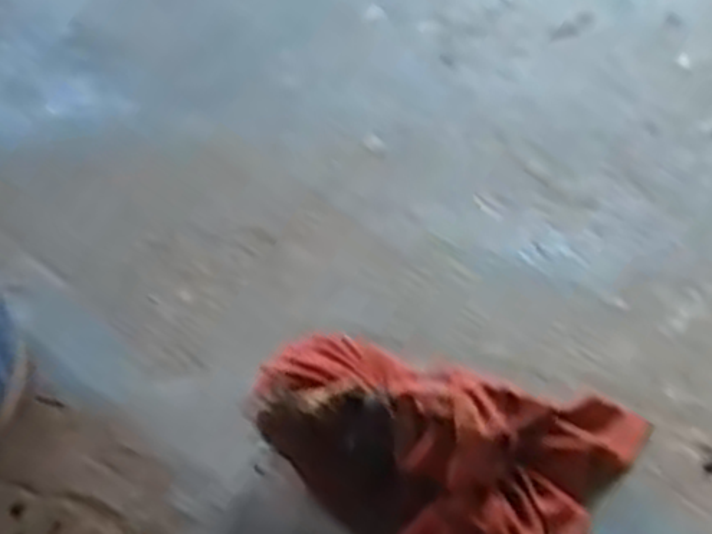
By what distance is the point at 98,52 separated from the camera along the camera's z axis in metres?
1.23

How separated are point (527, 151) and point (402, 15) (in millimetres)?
280

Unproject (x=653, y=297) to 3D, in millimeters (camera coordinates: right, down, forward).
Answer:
(249, 25, 871)

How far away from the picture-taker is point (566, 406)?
0.77m

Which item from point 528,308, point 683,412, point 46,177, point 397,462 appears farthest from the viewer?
point 46,177

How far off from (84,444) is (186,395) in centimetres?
8.4

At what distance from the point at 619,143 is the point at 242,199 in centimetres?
37.5

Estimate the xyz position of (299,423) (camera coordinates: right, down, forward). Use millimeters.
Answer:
(-40, 112, 761)

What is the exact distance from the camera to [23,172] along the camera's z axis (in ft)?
3.33

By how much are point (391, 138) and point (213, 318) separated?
0.908 feet

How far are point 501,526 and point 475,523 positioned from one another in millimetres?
18

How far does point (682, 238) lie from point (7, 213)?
2.031 ft

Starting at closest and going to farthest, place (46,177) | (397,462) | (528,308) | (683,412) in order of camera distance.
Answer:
(397,462), (683,412), (528,308), (46,177)

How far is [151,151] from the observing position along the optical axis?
3.450 ft

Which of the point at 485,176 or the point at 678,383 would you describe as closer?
the point at 678,383

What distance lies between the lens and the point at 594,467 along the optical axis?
78.0 centimetres

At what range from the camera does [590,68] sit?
112.8 cm

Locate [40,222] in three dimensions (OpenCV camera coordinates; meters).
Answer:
(-0.294, -0.042, 1.009)

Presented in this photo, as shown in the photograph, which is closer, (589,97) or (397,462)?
(397,462)

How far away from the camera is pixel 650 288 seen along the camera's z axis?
87.9 centimetres

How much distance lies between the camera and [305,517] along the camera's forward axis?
2.502 feet

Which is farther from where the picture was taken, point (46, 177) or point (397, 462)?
point (46, 177)

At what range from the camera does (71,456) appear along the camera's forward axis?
32.41 inches
